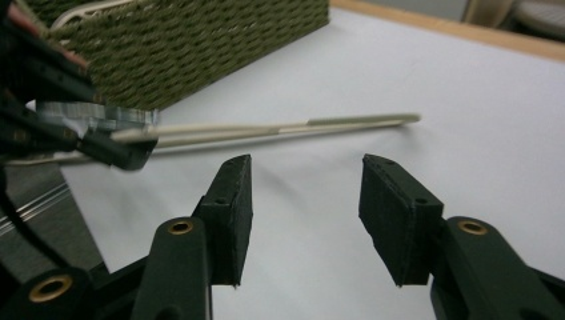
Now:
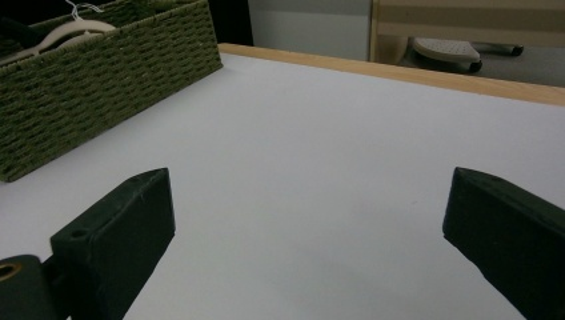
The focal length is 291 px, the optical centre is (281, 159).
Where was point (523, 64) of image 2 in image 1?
out of view
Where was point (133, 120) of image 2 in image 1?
[236, 77]
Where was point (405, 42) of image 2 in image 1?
[509, 5]
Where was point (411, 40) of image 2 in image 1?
[516, 4]
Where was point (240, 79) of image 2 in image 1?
[353, 40]
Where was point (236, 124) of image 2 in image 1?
[359, 98]
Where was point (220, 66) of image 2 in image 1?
[326, 21]
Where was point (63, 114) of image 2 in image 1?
[172, 63]
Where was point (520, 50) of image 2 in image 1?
out of view
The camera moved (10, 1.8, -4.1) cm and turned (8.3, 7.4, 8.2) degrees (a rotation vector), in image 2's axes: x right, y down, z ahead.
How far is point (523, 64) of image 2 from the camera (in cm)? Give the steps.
In image 1: out of view, so can't triangulate
Estimated depth ≈ 162.1 cm
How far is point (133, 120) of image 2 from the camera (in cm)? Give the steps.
In image 1: (236, 77)
Lens distortion: small
With the camera's turn undone = (236, 77) rotated by (-8.3, -7.4, -8.2) degrees = (190, 129)
Parallax in x = 190 − 133 = 57 px
Pixels from centre = 190 − 281 = -91 px
Depth = (focal length × move right − pixels from centre × move ahead) / parallax = (291 × 10 − (-91) × (-4.1)) / 57 = (2910 − 373.1) / 57 = 2536.9 / 57 = 44.5 cm
